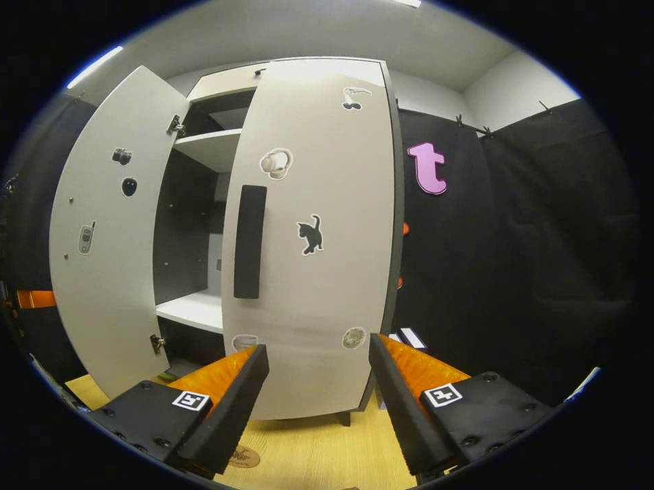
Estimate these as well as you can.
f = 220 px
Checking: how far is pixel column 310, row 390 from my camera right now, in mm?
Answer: The depth is 349 millimeters.
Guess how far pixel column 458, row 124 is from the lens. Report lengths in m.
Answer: The depth is 0.892 meters.
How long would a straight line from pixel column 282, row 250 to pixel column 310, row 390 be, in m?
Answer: My estimate is 0.331 meters.
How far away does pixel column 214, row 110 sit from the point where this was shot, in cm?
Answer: 45.4 centimeters.
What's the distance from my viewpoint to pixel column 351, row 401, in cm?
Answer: That's 36.7 centimeters.
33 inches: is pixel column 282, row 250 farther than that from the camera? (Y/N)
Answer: N
